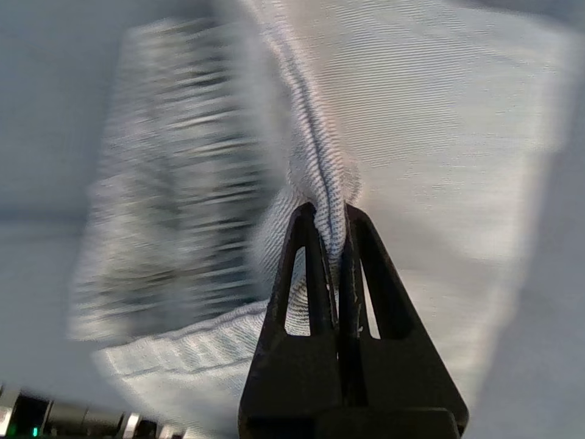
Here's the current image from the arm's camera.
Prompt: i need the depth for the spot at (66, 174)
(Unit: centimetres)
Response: 20 centimetres

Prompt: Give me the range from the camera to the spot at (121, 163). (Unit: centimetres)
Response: 20 centimetres

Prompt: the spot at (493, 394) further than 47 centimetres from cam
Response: no

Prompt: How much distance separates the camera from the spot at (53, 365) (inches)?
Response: 9 inches

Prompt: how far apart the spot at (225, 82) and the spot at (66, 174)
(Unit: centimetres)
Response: 9 centimetres

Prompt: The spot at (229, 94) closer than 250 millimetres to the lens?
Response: yes

